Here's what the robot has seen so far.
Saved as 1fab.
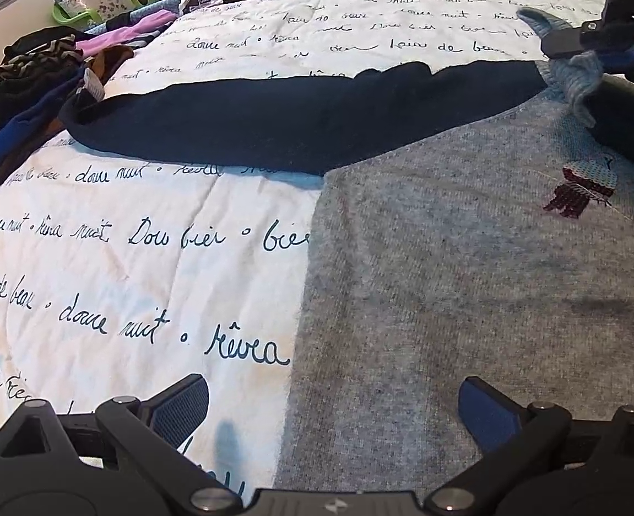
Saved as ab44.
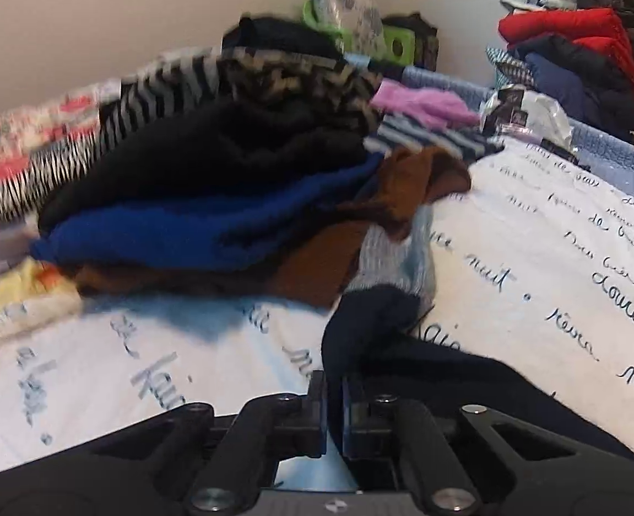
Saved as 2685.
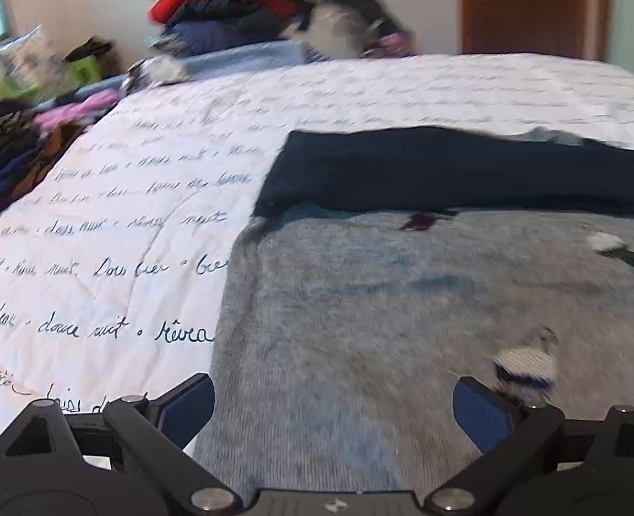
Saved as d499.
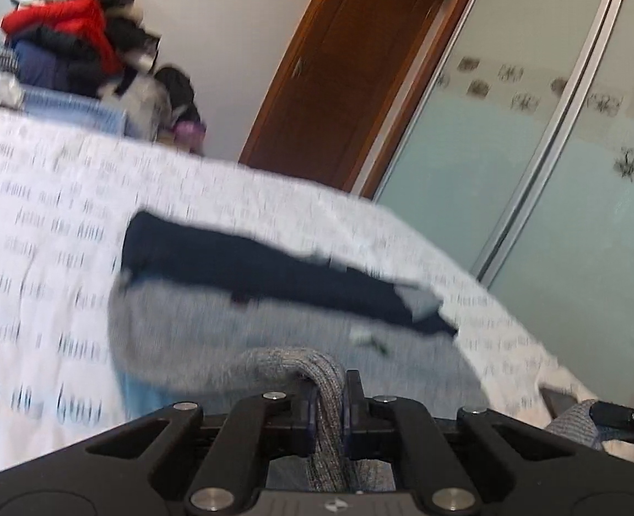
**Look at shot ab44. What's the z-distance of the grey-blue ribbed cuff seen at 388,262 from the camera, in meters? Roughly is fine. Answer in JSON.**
{"value_m": 0.25}

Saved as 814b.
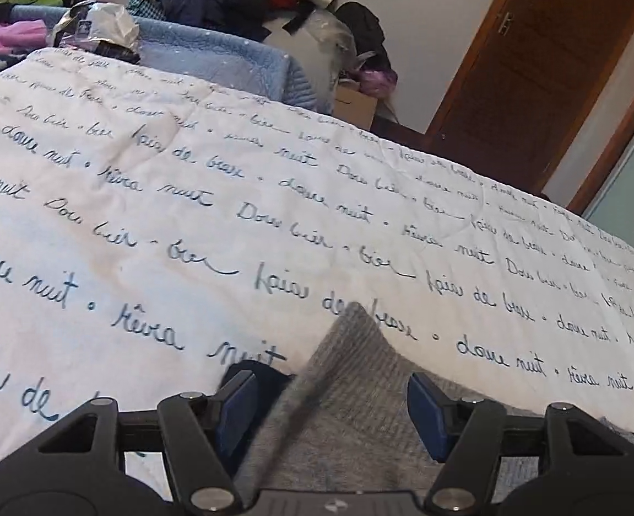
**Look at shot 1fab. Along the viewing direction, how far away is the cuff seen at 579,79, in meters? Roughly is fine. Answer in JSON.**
{"value_m": 0.17}

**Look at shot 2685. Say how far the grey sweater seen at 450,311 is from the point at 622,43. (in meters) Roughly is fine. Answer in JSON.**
{"value_m": 1.62}

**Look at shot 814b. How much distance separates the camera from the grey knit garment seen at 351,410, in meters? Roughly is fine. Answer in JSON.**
{"value_m": 0.20}

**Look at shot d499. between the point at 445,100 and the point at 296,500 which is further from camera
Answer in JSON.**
{"value": "point at 445,100"}

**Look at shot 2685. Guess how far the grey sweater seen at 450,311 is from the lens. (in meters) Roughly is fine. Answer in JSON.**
{"value_m": 0.23}

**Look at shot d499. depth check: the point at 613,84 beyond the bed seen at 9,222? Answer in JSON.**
{"value": true}

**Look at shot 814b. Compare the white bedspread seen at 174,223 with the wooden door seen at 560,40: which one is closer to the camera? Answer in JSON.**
{"value": "white bedspread"}

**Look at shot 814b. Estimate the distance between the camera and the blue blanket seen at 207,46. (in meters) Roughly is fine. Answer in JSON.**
{"value_m": 0.77}

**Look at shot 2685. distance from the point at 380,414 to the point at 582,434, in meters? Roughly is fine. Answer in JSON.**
{"value_m": 0.12}

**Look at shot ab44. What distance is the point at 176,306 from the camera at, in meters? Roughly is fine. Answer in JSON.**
{"value_m": 0.24}

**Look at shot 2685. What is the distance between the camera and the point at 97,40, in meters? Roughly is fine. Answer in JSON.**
{"value_m": 2.30}

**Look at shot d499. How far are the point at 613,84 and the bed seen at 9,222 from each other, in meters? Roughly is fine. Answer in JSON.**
{"value_m": 1.49}

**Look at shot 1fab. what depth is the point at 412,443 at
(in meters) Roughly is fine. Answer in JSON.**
{"value_m": 0.14}

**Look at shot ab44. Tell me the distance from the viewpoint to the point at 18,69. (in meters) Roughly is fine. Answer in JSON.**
{"value_m": 1.13}

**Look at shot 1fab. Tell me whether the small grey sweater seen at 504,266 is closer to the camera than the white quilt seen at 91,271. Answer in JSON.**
{"value": true}

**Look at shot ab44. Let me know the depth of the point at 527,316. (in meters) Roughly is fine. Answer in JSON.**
{"value_m": 0.23}

